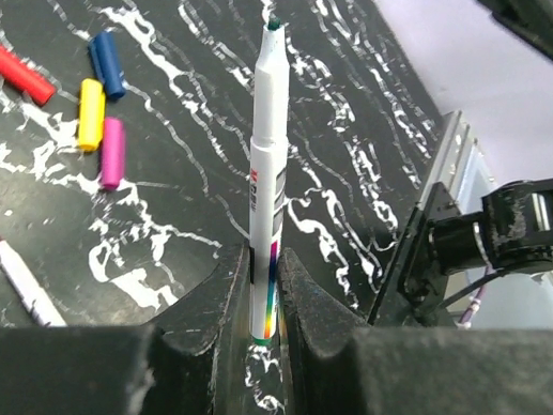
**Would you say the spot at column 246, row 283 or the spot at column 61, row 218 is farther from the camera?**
the spot at column 61, row 218

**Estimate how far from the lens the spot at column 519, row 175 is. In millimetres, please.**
712 millimetres

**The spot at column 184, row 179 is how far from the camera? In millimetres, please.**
288 millimetres

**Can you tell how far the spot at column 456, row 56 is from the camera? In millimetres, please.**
628 millimetres

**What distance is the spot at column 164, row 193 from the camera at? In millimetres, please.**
274 millimetres

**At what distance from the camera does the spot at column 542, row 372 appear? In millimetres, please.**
33 millimetres

